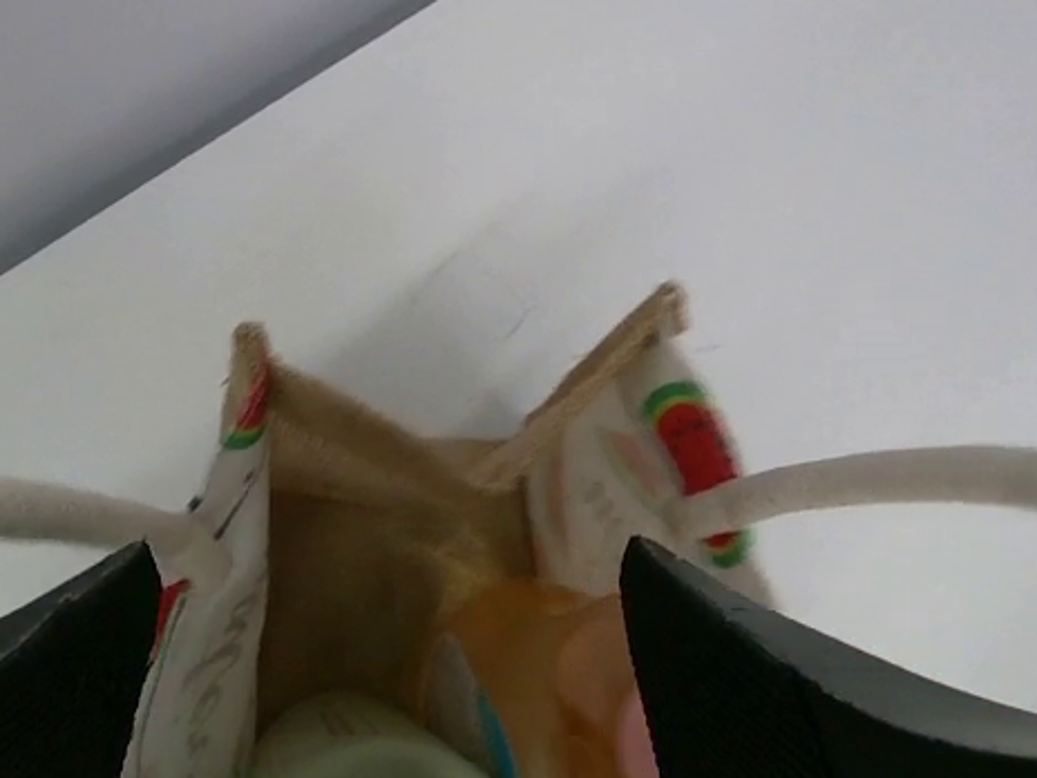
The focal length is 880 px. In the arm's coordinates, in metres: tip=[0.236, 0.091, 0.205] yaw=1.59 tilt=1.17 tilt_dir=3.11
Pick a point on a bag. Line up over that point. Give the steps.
Bag: pixel (347, 517)
Spot straight below the gripper: (339, 645)
Offset right in the picture ~ 0.003 m
Offset up in the picture ~ 0.047 m
Picture right, in the arm's axes = (cos(yaw), sin(yaw)) = (cos(1.59), sin(1.59)) = (-0.019, 1.000)
Picture up, in the arm's axes = (-sin(yaw), cos(yaw)) = (-1.000, -0.019)
Move = offset right * picture right + offset up * picture up = 0.003 * (-0.019, 1.000) + 0.047 * (-1.000, -0.019) = (-0.047, 0.002) m
Goal = tip + move = (0.236, 0.091) + (-0.047, 0.002) = (0.189, 0.093) m
Distance to move = sqrt((-0.047)**2 + 0.002**2) = 0.047 m
Lined up before the move (within 0.02 m)? 0.047 >= 0.02, so no
